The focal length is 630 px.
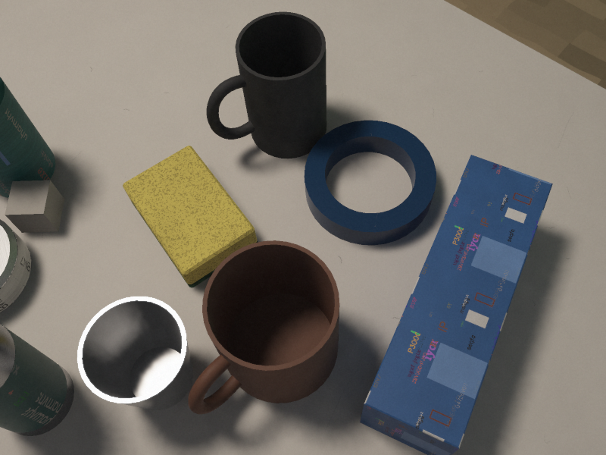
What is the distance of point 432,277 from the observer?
44.2 centimetres

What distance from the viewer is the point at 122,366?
0.470m

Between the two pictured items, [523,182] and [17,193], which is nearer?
[523,182]

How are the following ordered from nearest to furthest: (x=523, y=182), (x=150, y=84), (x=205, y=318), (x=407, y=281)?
(x=205, y=318) < (x=523, y=182) < (x=407, y=281) < (x=150, y=84)

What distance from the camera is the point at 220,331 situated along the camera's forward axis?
460mm

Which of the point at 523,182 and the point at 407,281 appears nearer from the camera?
the point at 523,182

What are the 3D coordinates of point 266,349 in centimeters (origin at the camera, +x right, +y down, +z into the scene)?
(-2.8, 9.3, 48.6)

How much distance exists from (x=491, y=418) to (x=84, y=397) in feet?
0.994

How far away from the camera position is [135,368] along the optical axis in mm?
484

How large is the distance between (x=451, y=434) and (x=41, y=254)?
1.183 feet

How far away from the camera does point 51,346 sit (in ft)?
1.634

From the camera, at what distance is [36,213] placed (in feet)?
1.697

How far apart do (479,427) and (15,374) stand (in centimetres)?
31.7

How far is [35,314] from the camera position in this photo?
51.1cm

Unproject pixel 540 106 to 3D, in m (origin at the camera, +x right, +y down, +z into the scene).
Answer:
(0.220, -0.112, 0.586)

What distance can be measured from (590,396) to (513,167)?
7.91 inches

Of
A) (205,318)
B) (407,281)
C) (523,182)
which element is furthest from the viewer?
(407,281)

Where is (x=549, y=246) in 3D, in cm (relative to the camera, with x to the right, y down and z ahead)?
(20.3, 1.6, 52.1)

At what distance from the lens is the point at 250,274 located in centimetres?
46.0

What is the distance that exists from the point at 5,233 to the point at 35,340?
89mm

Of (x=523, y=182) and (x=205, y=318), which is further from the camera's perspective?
(x=523, y=182)

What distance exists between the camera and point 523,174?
0.477 metres

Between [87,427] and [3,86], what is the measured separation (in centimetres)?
26.5
